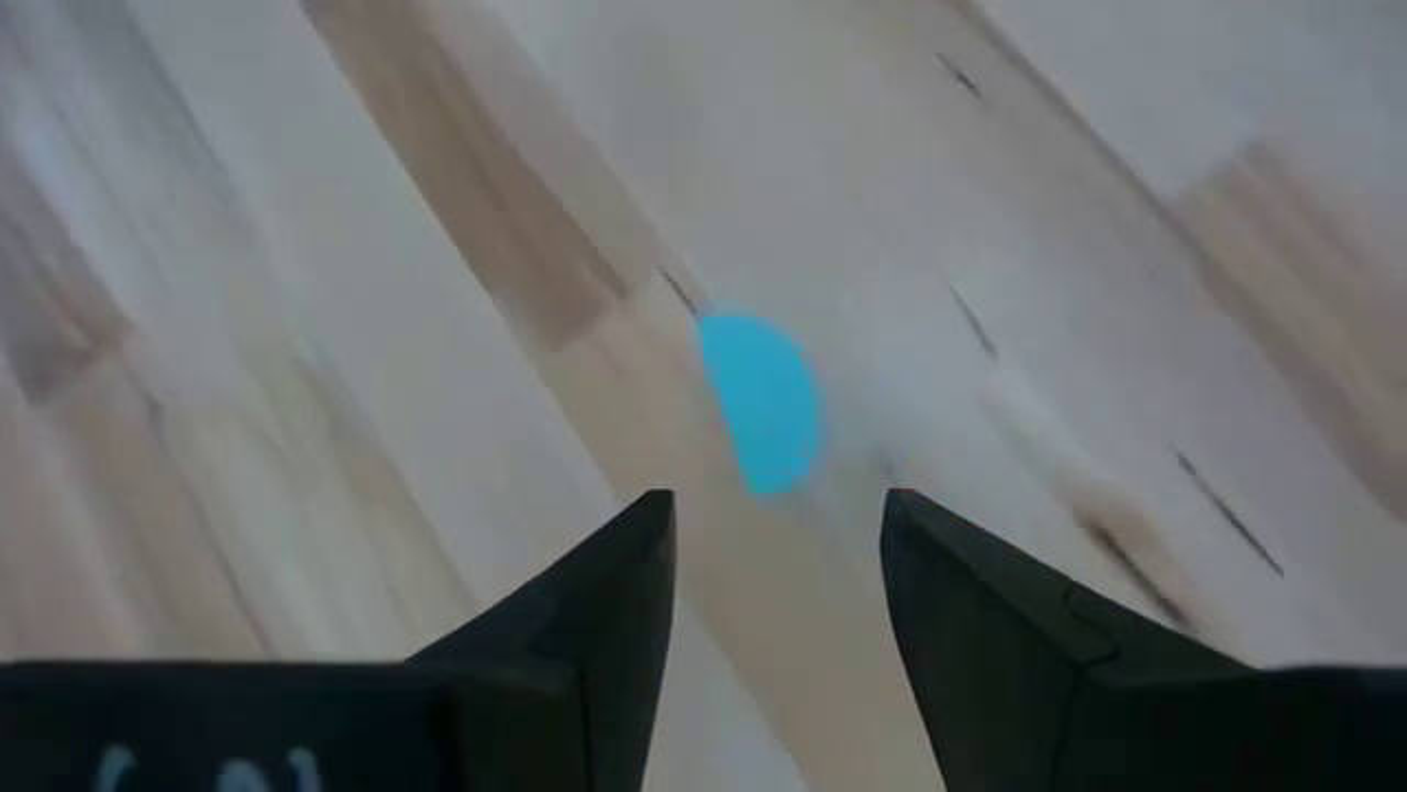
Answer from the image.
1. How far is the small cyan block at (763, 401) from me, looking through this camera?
162 millimetres
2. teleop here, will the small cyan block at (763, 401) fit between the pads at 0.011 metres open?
no
